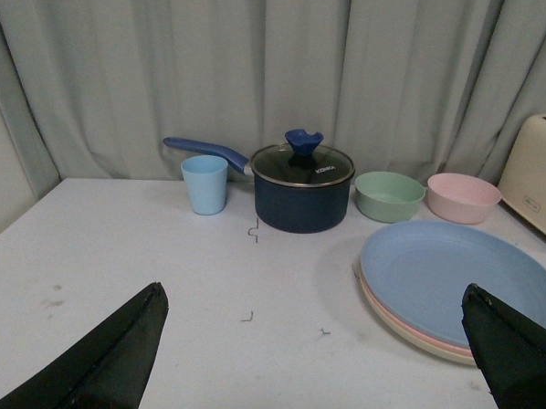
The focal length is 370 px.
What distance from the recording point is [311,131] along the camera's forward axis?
652mm

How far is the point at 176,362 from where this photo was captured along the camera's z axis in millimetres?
371

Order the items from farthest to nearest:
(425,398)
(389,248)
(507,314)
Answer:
(389,248)
(425,398)
(507,314)

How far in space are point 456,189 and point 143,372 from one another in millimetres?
702

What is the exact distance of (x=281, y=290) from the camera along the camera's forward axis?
1.526ft

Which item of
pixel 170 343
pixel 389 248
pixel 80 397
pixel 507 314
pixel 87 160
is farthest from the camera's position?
pixel 87 160

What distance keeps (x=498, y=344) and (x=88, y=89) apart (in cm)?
68.8

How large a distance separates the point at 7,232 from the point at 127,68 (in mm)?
322

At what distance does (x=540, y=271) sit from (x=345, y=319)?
26.1cm

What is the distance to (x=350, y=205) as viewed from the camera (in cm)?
65.9

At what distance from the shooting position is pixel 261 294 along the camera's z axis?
1.503 ft

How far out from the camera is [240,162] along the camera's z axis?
622 millimetres

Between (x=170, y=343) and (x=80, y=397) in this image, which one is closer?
(x=80, y=397)

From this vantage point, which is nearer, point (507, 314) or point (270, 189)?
point (507, 314)

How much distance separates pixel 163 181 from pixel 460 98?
1.855ft

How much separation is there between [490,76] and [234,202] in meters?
0.480

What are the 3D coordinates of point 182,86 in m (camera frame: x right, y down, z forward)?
(-0.151, -0.196, 0.606)

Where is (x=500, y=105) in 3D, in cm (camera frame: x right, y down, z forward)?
(39.1, -17.0, 62.2)

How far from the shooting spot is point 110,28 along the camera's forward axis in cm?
55.5

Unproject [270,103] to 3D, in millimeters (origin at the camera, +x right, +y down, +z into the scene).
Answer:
(-4, -171, 622)

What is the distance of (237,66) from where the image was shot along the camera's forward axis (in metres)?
0.592

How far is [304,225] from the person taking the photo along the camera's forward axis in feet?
1.871

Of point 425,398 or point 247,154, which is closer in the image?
point 425,398
